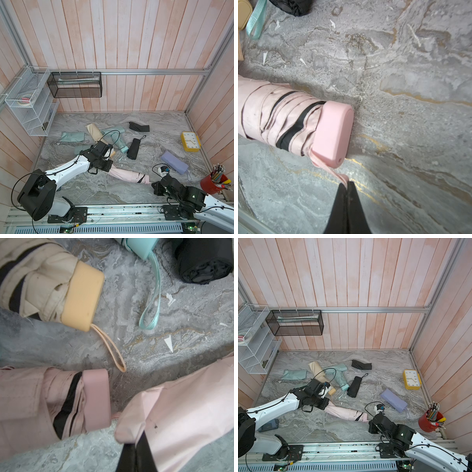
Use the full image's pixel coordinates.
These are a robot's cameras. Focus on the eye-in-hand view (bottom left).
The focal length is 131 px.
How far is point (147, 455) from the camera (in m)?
0.07
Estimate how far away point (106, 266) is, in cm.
13.7
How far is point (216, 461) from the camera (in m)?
0.19
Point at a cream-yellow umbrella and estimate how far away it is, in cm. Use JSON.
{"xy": [32, 278], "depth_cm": 9.1}
